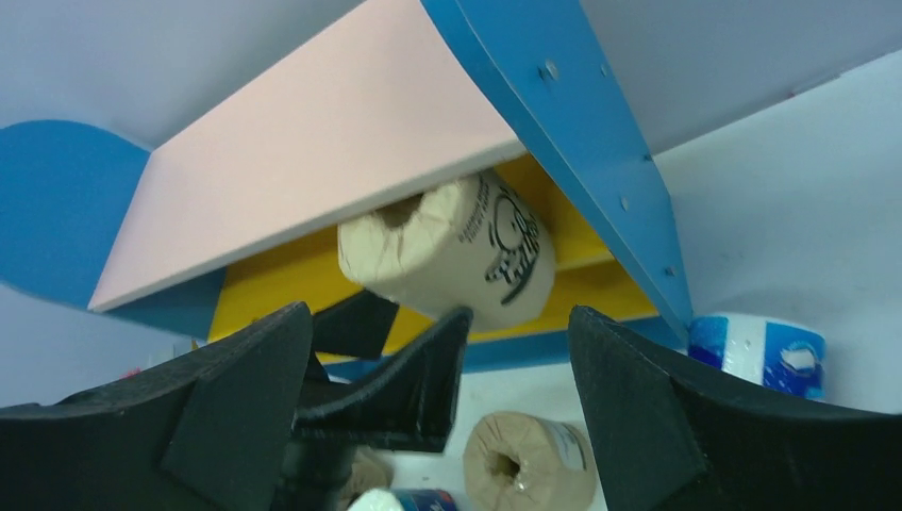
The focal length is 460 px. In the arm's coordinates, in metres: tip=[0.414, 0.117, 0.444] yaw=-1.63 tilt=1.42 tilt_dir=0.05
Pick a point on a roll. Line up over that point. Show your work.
Roll: at (452, 261)
Spot straight below the gripper: (695, 446)
Offset right in the image ~ -0.043 m
Offset up in the image ~ 0.064 m
Image right, in the arm's axes = (cos(yaw), sin(yaw)) = (cos(-1.63), sin(-1.63)) = (-0.059, -0.998)
Image up, in the arm's axes = (-sin(yaw), cos(yaw)) = (0.998, -0.059)
Move = offset right * image right + offset up * image up = -0.043 * (-0.059, -0.998) + 0.064 * (0.998, -0.059) = (0.066, 0.039) m
Target = tip + move = (0.414, 0.117) + (0.066, 0.039) = (0.480, 0.156) m
Length of the move = sqrt(0.066**2 + 0.039**2) = 0.077 m
Lined up already (within 0.02 m)? 0.077 >= 0.02, so no
